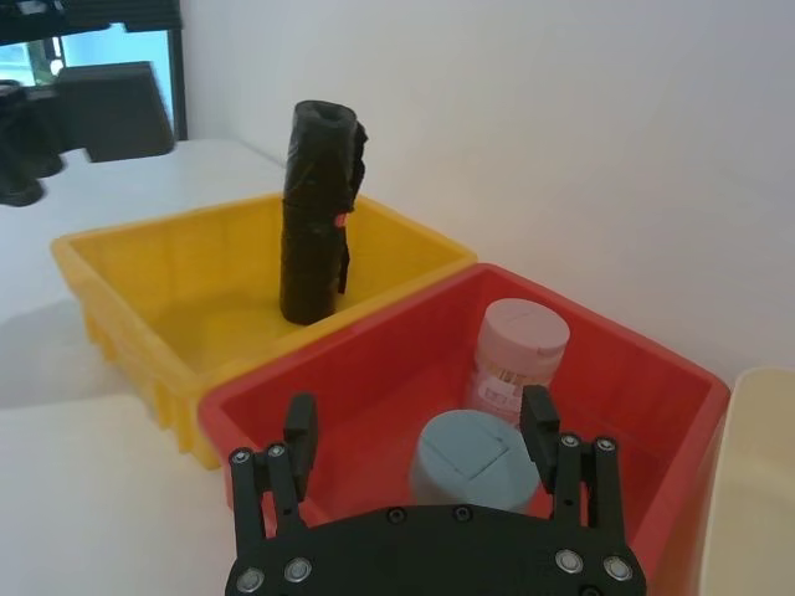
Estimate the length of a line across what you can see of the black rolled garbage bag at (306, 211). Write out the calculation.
Physical size ≈ 4.4 cm
Edges: (282, 209), (345, 216)
Apparent size = √((345 − 282)² + (216 − 209)²) = 63 px
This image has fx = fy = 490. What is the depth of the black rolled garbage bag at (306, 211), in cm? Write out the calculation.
Distance = focal length × physical size ÷ apparent size = 490 × 4.4 ÷ 63 = 34.2 cm
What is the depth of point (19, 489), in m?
0.243
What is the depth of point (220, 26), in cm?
70.3
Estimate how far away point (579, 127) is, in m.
0.377
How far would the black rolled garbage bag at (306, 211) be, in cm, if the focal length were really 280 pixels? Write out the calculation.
Distance = focal length × physical size ÷ apparent size = 280 × 4.4 ÷ 63 = 19.6 cm
